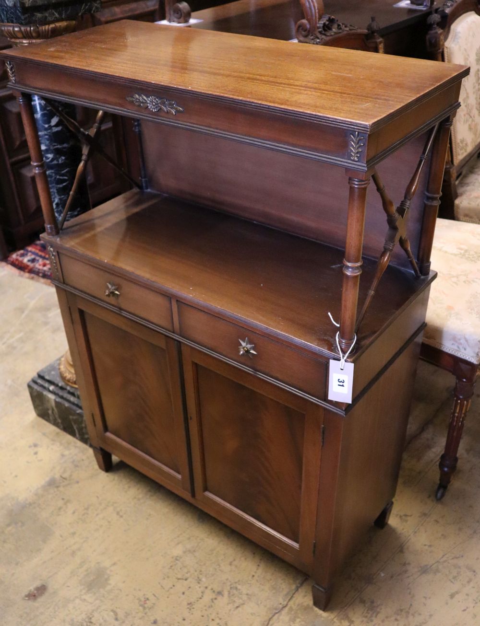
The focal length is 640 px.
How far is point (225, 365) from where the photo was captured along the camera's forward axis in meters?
1.59

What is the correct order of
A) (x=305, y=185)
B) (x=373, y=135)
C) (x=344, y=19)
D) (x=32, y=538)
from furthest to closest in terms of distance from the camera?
(x=344, y=19), (x=32, y=538), (x=305, y=185), (x=373, y=135)

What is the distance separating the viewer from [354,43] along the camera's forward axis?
211cm

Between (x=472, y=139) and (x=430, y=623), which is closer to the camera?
(x=430, y=623)

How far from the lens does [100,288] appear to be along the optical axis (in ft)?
5.83

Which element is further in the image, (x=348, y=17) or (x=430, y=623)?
(x=348, y=17)

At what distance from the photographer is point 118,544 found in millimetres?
2004

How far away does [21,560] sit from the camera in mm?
1956

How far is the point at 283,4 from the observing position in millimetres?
2811

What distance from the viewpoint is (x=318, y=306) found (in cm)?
149

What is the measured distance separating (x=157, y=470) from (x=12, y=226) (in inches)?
80.6

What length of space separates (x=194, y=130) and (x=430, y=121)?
48cm

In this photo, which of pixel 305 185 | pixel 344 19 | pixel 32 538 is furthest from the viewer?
pixel 344 19

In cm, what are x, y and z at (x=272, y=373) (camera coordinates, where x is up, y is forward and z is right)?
(-14, 148, 8)

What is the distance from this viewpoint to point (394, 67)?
4.48 ft

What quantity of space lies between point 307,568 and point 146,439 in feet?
2.04

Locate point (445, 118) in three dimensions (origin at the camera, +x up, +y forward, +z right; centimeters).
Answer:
(42, 137, 44)

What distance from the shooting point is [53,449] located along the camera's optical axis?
236 cm

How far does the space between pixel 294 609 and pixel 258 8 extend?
2.30m

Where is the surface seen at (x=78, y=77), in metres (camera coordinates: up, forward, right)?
(0.55, 1.48, -0.37)

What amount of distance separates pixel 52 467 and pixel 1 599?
519 millimetres

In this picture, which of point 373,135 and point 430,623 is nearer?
point 373,135

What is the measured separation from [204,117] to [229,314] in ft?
1.46
